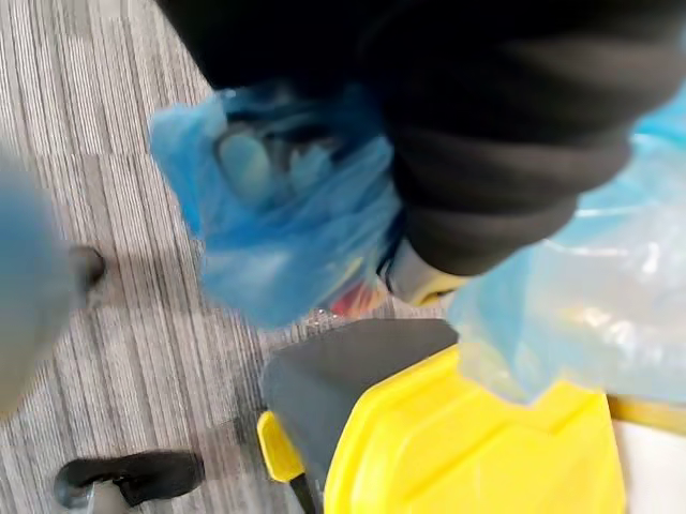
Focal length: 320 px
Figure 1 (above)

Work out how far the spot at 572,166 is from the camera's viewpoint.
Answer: about 5.1 centimeters
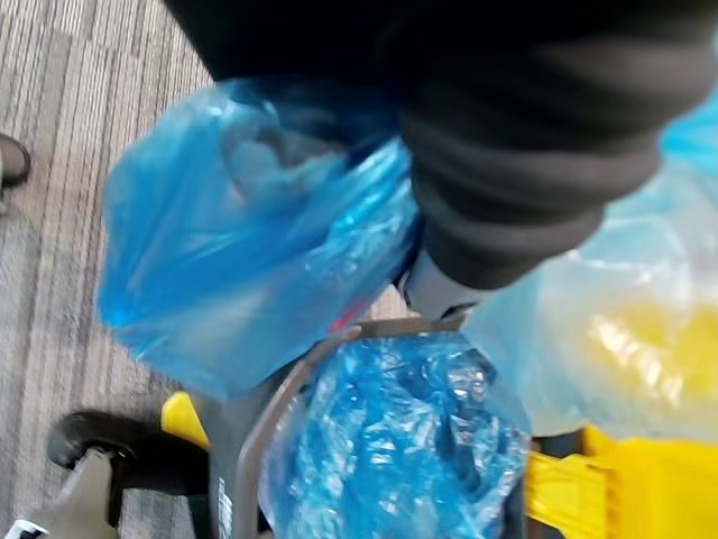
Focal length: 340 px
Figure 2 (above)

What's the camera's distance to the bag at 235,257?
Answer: about 7.8 centimeters
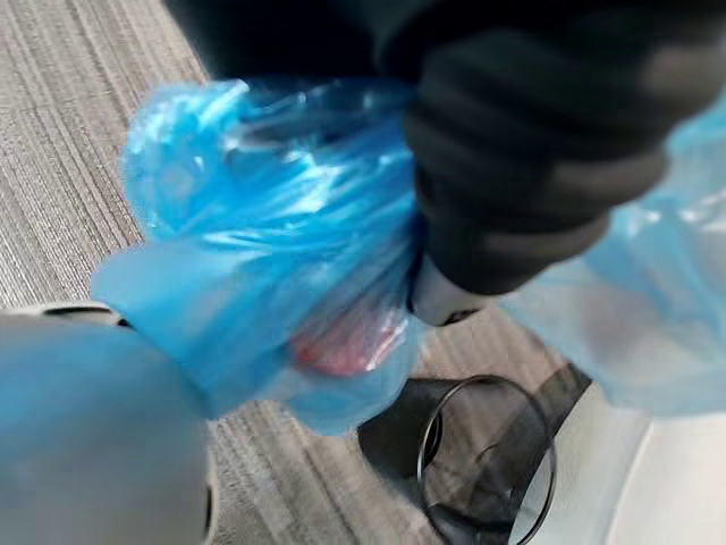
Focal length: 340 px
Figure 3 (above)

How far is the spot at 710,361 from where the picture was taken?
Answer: about 13.4 centimeters
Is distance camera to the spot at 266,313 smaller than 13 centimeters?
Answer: yes
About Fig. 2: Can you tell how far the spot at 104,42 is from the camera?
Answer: about 45.5 centimeters
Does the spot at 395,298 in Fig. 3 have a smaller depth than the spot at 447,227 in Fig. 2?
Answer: no
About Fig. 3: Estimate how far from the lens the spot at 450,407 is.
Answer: about 69.0 centimeters
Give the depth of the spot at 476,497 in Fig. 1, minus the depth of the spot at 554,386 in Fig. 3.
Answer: -59.0 centimeters
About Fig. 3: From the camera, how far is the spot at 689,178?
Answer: about 13.5 centimeters
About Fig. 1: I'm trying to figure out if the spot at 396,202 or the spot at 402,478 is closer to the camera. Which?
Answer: the spot at 396,202
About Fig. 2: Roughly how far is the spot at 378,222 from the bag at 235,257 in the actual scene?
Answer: about 3.4 centimeters
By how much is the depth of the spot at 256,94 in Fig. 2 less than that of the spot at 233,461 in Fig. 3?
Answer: 43.2 centimeters
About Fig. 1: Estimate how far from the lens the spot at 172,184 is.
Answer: about 9.0 centimeters
